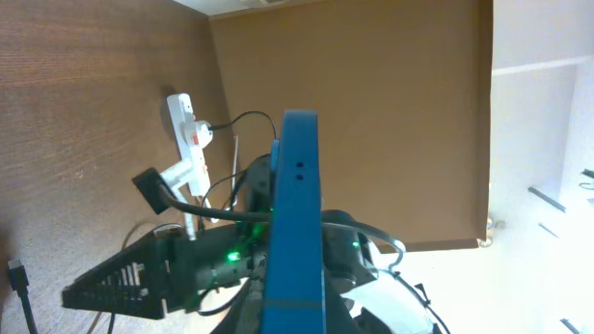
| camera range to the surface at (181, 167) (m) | 0.31 |
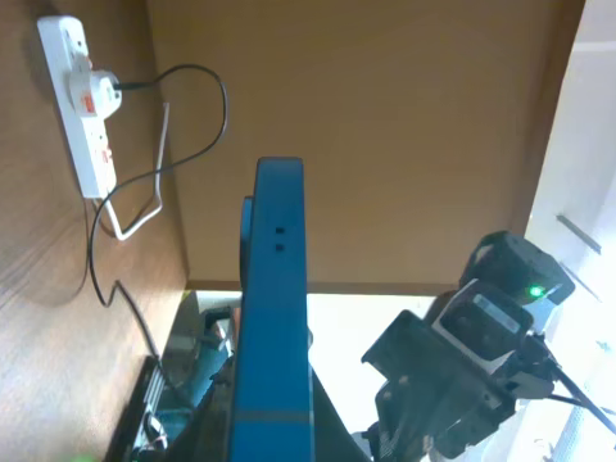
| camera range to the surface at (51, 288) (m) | 0.43 |
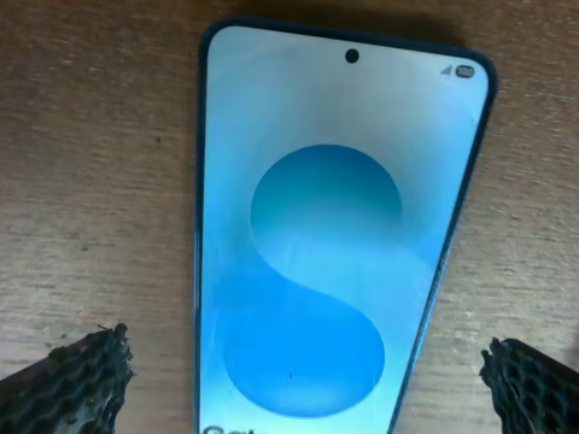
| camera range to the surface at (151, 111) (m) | 0.11 |
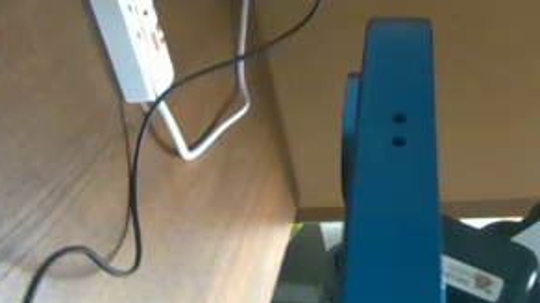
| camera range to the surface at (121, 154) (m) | 0.54 |
